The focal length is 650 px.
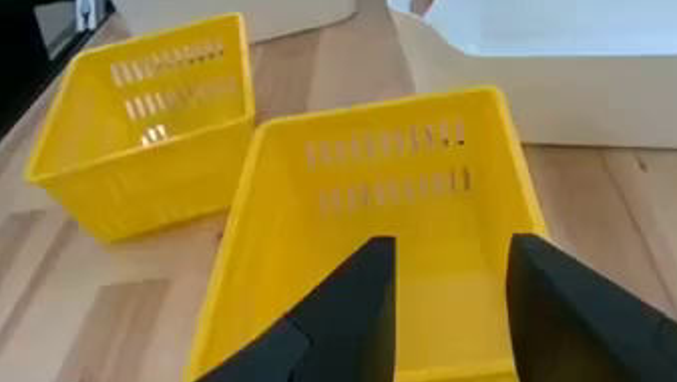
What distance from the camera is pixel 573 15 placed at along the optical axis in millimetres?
406

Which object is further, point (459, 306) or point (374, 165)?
point (374, 165)

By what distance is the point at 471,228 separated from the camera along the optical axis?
0.975 ft

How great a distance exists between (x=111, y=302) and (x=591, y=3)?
1.062 ft

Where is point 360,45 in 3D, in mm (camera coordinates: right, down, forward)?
(16, -103, 461)

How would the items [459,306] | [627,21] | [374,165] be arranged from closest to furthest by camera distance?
1. [459,306]
2. [374,165]
3. [627,21]

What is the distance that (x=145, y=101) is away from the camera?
42.4 cm

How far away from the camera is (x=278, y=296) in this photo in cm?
26.6

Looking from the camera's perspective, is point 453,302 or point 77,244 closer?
point 453,302

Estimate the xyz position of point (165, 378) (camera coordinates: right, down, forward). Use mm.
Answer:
(-67, 73, 267)

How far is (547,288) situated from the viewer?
0.273ft

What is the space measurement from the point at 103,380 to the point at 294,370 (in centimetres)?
23.4

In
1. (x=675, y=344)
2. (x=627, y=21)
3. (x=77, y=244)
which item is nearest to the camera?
(x=675, y=344)

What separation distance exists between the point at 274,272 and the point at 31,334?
0.389 feet

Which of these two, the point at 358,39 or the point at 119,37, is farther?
the point at 119,37

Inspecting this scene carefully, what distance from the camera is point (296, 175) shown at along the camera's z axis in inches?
11.97

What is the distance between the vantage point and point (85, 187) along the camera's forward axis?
0.32 metres

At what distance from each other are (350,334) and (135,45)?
1.229 ft

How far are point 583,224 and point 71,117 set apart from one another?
0.27 meters

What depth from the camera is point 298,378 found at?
63 millimetres

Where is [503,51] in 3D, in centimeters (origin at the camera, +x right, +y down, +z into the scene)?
(10.8, -9.2, 42.1)

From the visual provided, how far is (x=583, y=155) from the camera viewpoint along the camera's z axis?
32.0 cm

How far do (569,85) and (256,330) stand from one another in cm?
17.9
